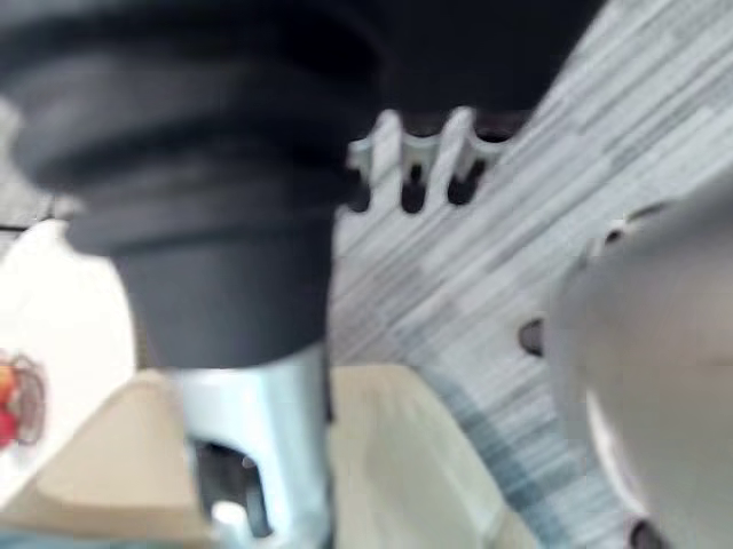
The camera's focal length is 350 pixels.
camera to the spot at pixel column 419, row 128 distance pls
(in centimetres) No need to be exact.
Looks like 11 centimetres.
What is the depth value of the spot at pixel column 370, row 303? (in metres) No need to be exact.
About 0.66 metres.
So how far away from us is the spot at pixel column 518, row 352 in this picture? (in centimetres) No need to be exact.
That's 54 centimetres.
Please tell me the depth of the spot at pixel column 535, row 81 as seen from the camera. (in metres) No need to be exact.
Its depth is about 0.08 metres.
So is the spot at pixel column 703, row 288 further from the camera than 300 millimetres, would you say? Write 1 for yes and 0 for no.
0
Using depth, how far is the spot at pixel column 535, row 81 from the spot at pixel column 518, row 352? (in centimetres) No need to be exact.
It comes to 53 centimetres.
